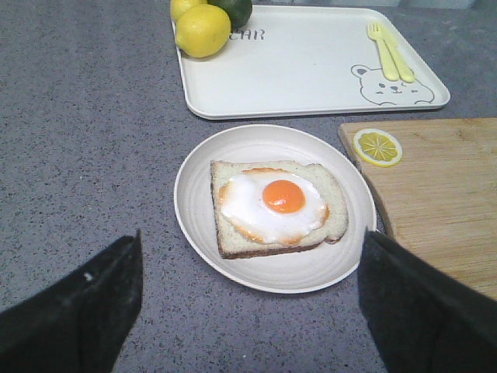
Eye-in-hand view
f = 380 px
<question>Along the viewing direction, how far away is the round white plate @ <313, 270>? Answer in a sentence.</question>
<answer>Measured from the camera, the round white plate @ <313, 270> is 35.1 cm away.</answer>
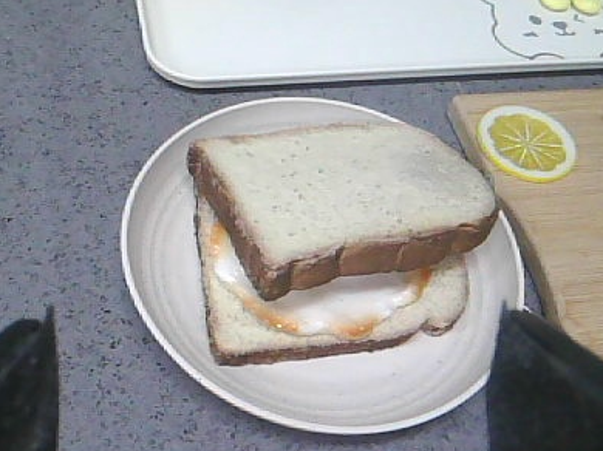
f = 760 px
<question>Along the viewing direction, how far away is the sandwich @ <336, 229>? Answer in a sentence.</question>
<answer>Measured from the camera, the sandwich @ <336, 229> is 33.7 cm away.</answer>
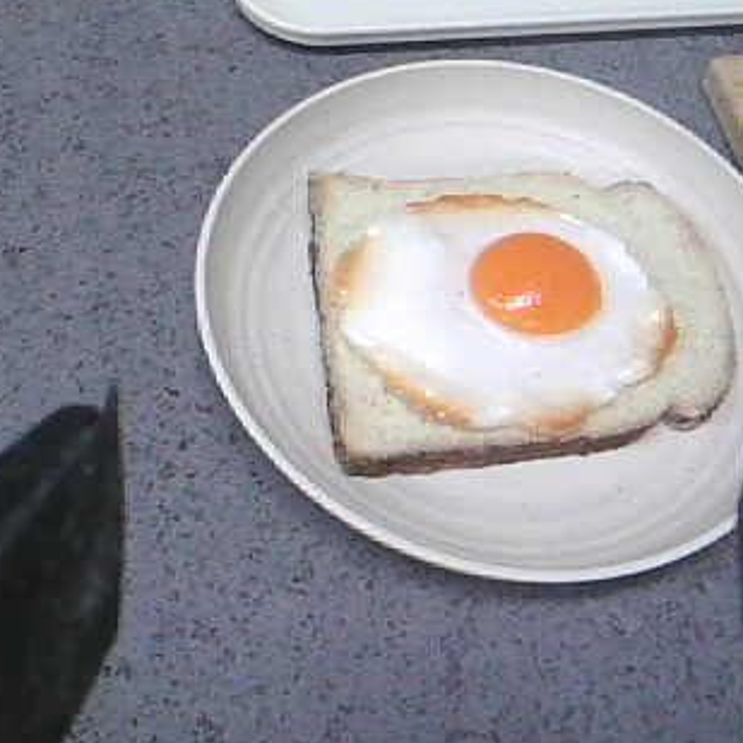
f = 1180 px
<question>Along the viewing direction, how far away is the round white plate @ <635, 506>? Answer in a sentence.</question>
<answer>Measured from the camera, the round white plate @ <635, 506> is 35.3 cm away.</answer>
